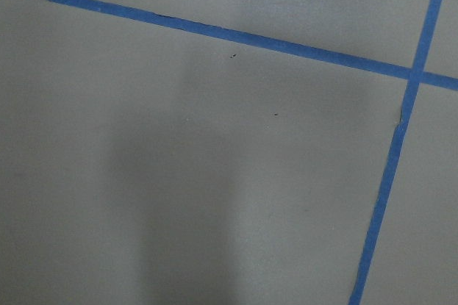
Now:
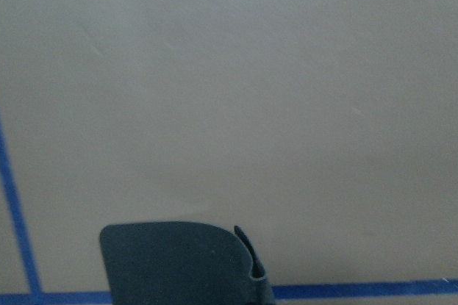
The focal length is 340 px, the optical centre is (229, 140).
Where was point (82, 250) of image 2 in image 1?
out of view
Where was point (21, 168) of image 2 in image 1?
out of view
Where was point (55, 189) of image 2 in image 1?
out of view
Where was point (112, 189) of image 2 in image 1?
out of view
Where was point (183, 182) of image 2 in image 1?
out of view
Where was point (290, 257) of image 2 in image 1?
out of view
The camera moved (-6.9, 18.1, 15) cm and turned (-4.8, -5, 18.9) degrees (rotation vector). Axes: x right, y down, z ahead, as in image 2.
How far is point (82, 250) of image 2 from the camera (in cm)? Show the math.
Match in image 1: out of view, so can't triangulate
Depth ≈ 23.3 cm
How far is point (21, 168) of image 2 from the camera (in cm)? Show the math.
Match in image 1: out of view, so can't triangulate
Depth ≈ 22.8 cm
